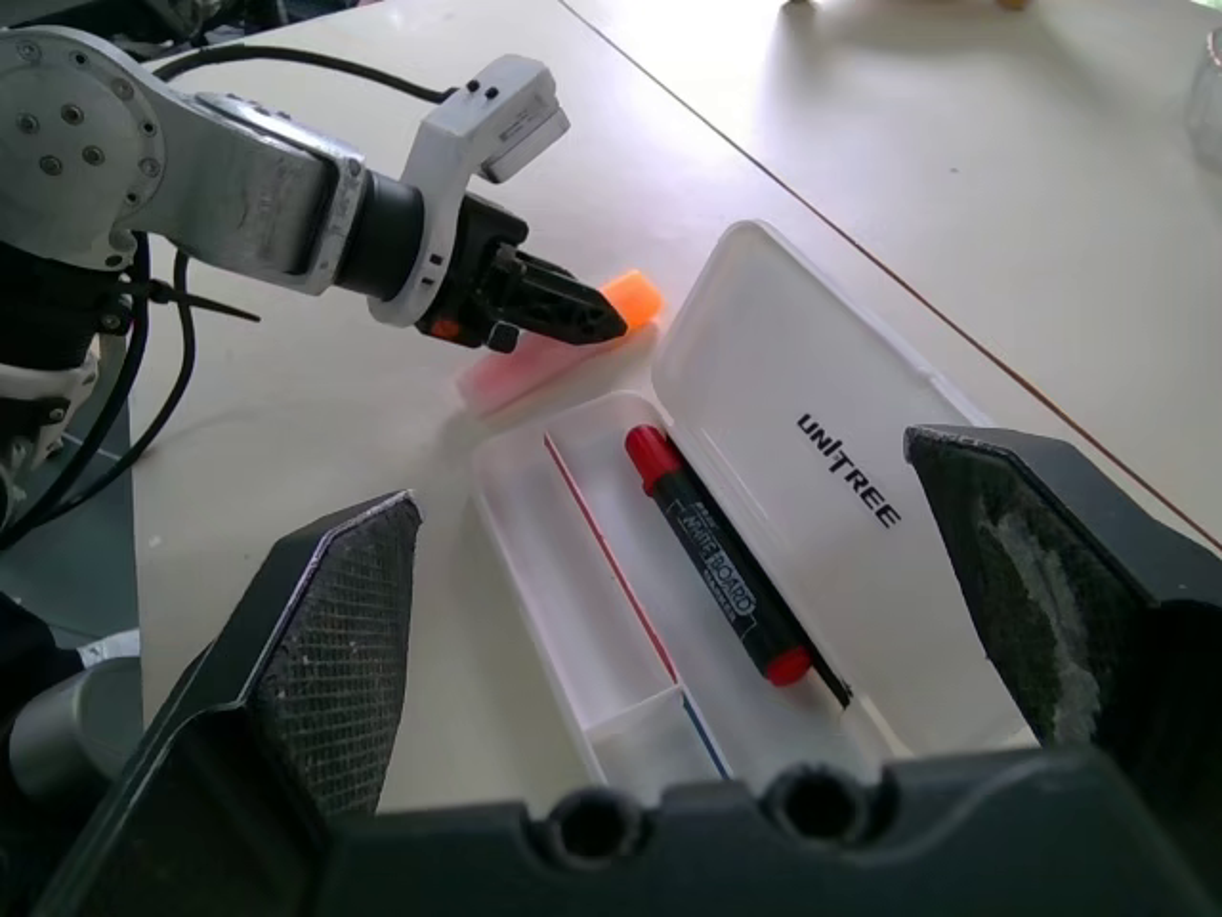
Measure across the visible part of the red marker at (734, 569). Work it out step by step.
Real size: about 2.0 cm
Endpoints: (708, 589), (751, 558)
Size in pixels = sqrt((751 - 708)^2 + (589 - 558)^2) = 53 px
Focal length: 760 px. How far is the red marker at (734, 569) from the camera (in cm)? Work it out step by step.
Distance = focal length * real size / size in pixels = 760 * 2.0 / 53 = 28.7 cm
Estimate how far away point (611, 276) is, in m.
0.41
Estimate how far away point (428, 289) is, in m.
0.29
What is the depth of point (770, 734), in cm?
25.6
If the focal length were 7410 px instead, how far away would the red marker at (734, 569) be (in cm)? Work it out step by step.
Distance = focal length * real size / size in pixels = 7410 * 2.0 / 53 = 279.6 cm
